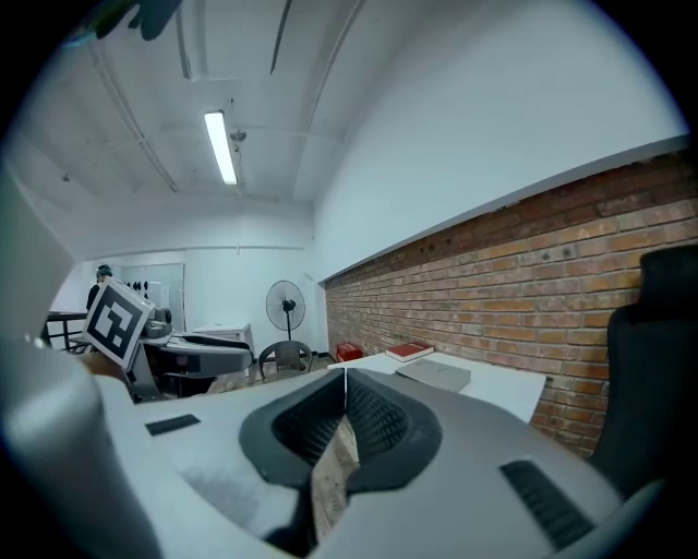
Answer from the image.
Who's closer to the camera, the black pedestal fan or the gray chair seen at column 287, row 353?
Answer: the gray chair
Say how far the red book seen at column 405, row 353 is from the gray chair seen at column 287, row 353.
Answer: 123.6cm
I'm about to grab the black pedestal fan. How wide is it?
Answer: 70.0cm
